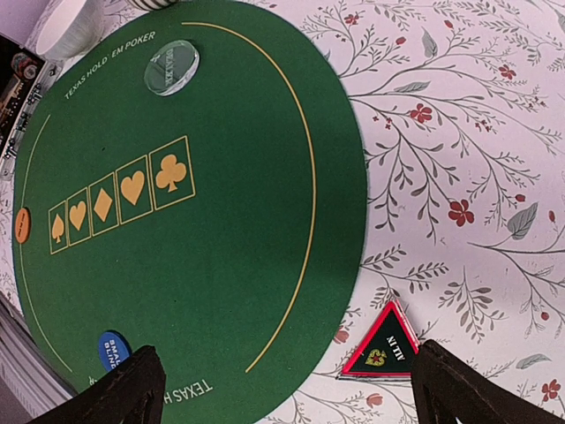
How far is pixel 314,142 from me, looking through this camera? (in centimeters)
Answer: 21.1 centimeters
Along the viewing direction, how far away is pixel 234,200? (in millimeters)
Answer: 222 millimeters
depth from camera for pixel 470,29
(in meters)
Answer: 0.188 meters
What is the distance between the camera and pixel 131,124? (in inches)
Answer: 10.5 inches
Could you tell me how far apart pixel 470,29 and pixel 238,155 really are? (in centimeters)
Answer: 22.5 centimeters
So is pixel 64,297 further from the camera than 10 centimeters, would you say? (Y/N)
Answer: Y
